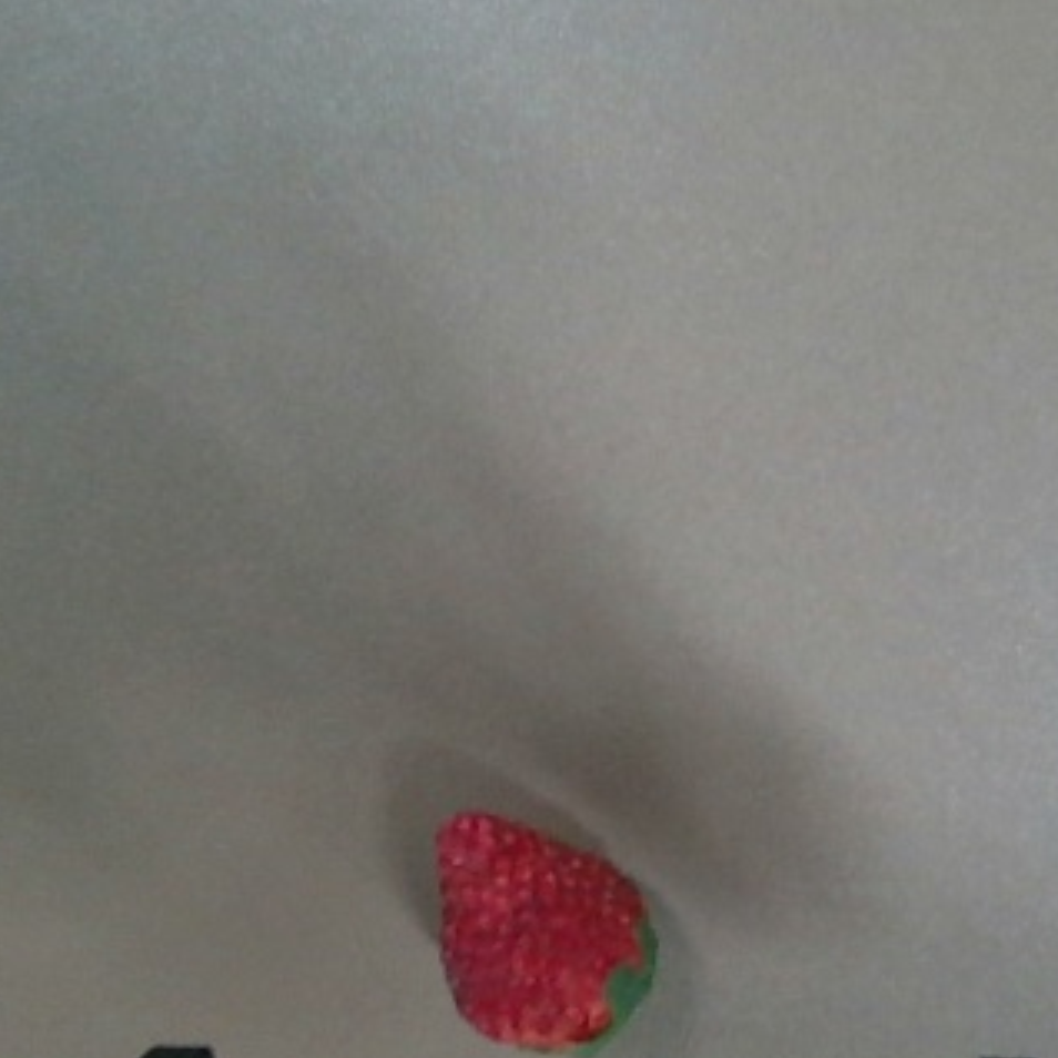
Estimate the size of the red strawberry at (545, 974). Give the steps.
Real size: about 3.1 cm
Edge pixels: (545, 836), (545, 1049)
Size in pixels = 1049 - 836 = 213 px
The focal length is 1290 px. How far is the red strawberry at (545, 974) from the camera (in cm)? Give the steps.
Distance = focal length * real size / size in pixels = 1290 * 3.1 / 213 = 18.8 cm
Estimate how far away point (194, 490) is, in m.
0.20
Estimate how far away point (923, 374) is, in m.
0.19
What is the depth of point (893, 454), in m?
0.20
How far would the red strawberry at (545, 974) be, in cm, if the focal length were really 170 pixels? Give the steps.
Distance = focal length * real size / size in pixels = 170 * 3.1 / 213 = 2.5 cm
